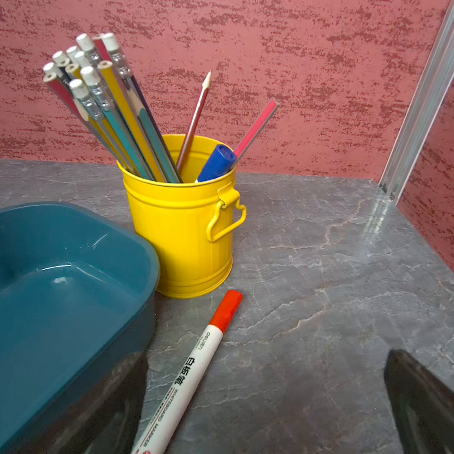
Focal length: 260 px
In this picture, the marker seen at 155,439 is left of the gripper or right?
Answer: left
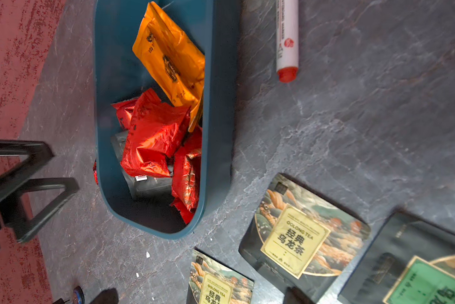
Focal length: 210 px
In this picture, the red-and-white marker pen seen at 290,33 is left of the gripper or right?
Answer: right
